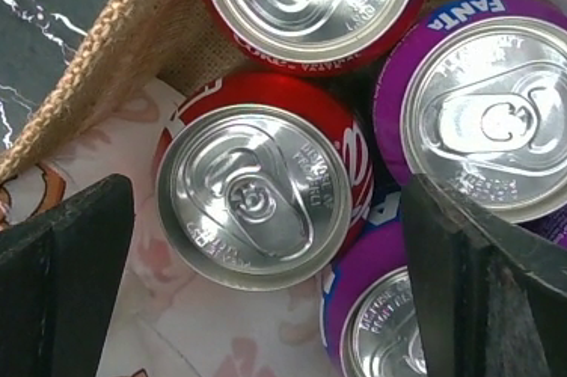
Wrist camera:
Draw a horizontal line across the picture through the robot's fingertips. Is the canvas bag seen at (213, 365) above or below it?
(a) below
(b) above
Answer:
(a) below
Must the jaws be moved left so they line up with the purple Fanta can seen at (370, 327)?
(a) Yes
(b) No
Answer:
(b) No
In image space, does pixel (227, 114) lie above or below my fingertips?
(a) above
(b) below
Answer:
(a) above
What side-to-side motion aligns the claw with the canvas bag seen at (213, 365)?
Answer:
Left 1.9 cm.
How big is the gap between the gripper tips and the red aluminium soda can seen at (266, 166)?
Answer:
0.6 cm.
